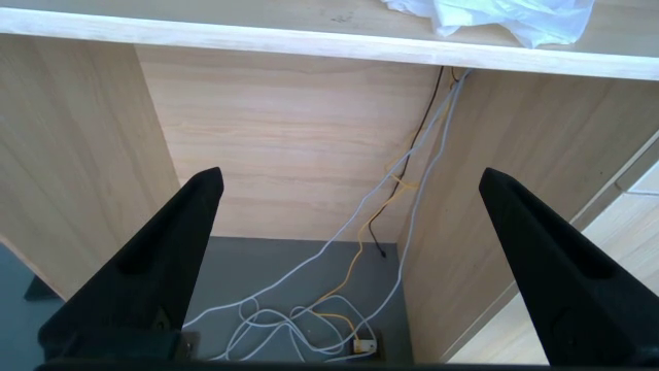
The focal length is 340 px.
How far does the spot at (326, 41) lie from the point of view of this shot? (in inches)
9.4 in
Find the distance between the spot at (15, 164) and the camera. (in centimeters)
47.8 cm
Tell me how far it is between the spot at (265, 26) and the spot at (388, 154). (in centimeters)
75.0 cm
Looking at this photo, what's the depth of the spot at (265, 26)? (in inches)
9.4 in
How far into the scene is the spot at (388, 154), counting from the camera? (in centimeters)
95.8 cm
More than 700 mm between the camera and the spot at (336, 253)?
Yes
